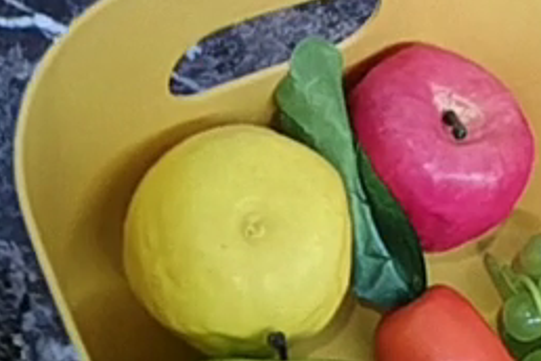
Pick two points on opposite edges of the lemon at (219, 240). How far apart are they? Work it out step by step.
True span ≈ 6.7 cm
Opposite edges: (124, 240), (351, 240)
Span in pixels = 351 - 124 = 227 px
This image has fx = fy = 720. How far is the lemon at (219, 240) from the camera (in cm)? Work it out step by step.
Distance from the camera = focal length * true span / span in pixels = 720 * 6.7 / 227 = 21.3 cm
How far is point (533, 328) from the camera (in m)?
0.244
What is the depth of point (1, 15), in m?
0.290
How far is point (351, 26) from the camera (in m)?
0.316
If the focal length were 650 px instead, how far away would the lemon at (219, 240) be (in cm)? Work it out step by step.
Distance from the camera = focal length * true span / span in pixels = 650 * 6.7 / 227 = 19.2 cm
